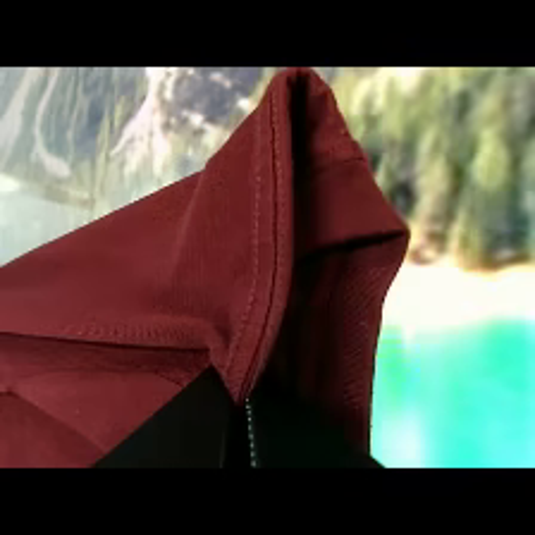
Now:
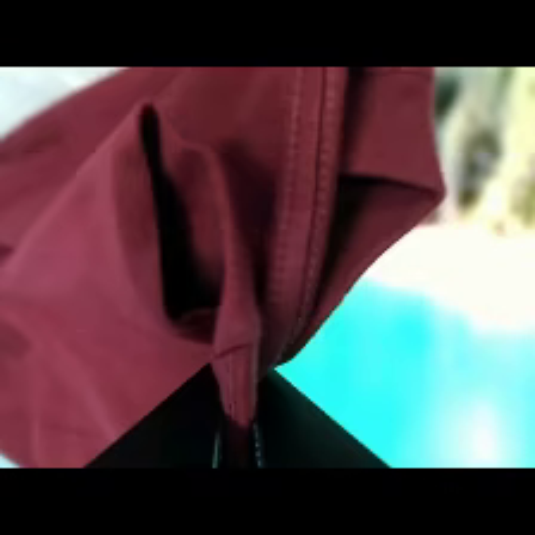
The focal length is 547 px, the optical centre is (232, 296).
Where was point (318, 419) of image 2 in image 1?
on the gripper
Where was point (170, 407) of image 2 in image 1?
on the gripper
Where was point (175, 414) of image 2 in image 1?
on the gripper
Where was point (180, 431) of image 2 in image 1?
on the gripper
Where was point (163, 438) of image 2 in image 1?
on the gripper
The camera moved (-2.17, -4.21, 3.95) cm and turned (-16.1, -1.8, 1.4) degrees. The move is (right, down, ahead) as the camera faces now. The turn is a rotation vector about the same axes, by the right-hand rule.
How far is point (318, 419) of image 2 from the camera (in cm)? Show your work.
Match in image 1: it moves with the camera, so can't triangulate
Estimated depth ≈ 14.4 cm
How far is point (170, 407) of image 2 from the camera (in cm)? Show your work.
Match in image 1: it moves with the camera, so can't triangulate
Estimated depth ≈ 15.0 cm
